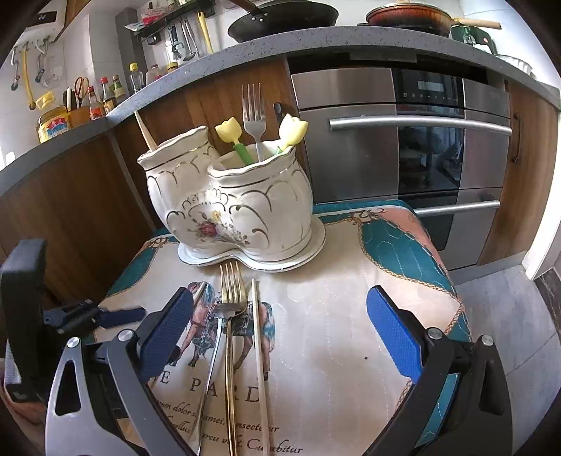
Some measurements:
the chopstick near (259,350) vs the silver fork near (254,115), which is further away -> The silver fork.
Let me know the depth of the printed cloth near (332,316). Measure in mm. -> About 164mm.
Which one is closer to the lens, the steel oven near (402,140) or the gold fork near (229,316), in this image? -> The gold fork.
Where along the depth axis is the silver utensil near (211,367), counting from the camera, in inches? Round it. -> About 6in.
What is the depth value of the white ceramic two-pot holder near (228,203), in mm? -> About 170mm.
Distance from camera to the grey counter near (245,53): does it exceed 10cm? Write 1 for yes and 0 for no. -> 1
